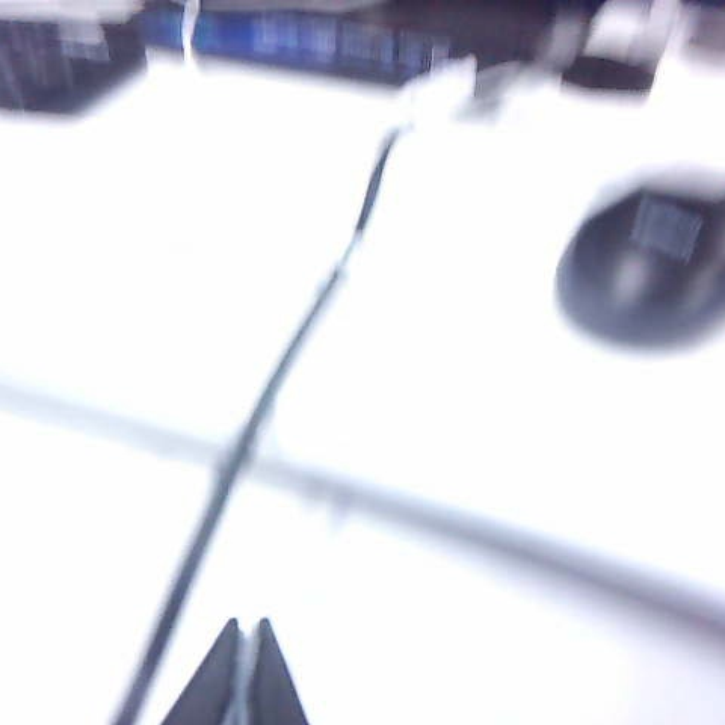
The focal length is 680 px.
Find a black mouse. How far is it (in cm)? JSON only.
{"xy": [659, 263], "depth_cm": 22.1}
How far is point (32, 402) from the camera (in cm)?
23.7
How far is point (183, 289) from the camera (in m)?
0.253
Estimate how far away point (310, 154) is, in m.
0.334
